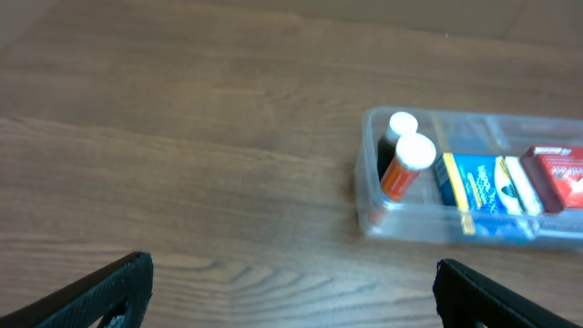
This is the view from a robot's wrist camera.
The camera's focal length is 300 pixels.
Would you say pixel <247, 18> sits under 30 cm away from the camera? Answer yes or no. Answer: no
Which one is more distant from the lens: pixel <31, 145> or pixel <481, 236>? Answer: Pixel <31, 145>, it's more distant.
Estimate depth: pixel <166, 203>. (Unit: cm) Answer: I'd estimate 37.0 cm.
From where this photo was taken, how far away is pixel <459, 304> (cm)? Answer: Approximately 8.2 cm.
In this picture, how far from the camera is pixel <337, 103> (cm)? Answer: It's about 48.8 cm away.
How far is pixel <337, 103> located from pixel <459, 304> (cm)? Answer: Close to 43.0 cm.
